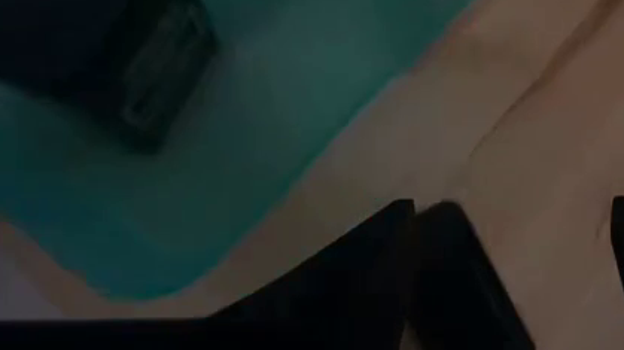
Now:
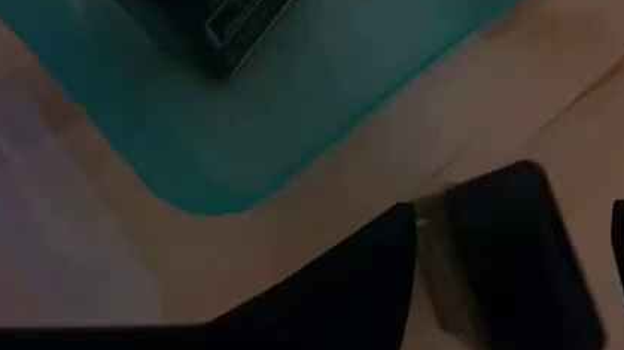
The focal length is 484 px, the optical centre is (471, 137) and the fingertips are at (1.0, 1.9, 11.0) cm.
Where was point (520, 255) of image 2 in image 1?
[453, 289]
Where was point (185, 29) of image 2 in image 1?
[103, 120]
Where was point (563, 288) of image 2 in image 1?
[495, 312]
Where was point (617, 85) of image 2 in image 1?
[540, 97]
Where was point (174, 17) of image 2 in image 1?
[92, 111]
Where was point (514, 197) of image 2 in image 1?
[442, 236]
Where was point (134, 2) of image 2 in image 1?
[53, 104]
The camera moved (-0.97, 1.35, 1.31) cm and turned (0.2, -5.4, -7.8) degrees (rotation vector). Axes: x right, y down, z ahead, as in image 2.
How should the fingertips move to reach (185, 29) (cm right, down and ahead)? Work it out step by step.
In image 1: (103, 120)
Lens distortion: small
Corrected for the turn = (103, 120) rotated by (-0.2, 5.4, 7.8) degrees = (175, 79)
Shift in y = 79 − 29 = 50 px
Pixels from centre = 79 − 137 = -58 px
Depth = (focal length × move down − pixels from centre × move ahead) / shift = (484 × 1.35 − (-58) × 1.31) / 50 = (653.4 − (-75.98)) / 50 = 729.38 / 50 = 14.6 cm
Right of the camera = (x − centre x) × depth / focal length = (185 − 471) × 14.6 / 484 = -8.6 cm
Down from the camera = (y − centre y) × depth / focal length = (29 − 137) × 14.6 / 484 = -3.3 cm
Offset = (right, down, depth) − fingertips = (-8.6, -3.3, 14.6) − (1.0, 1.9, 11.0) = (-9.6, -5.2, 3.6) cm
Would closing now pinch that exact spot? no
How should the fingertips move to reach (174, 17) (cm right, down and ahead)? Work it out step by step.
In image 1: (92, 111)
Lens distortion: small
Corrected for the turn = (92, 111) rotated by (-0.2, 5.4, 7.8) degrees = (167, 69)
Shift in y = 69 − 17 = 52 px
Pixels from centre = 69 − 137 = -68 px
Depth = (focal length × move down − pixels from centre × move ahead) / shift = (484 × 1.35 − (-68) × 1.31) / 52 = (653.4 − (-89.08)) / 52 = 742.48 / 52 = 14.3 cm
Right of the camera = (x − centre x) × depth / focal length = (174 − 471) × 14.3 / 484 = -8.8 cm
Down from the camera = (y − centre y) × depth / focal length = (17 − 137) × 14.3 / 484 = -3.5 cm
Offset = (right, down, depth) − fingertips = (-8.8, -3.5, 14.3) − (1.0, 1.9, 11.0) = (-9.8, -5.4, 3.3) cm
Would closing now pinch that exact spot? no
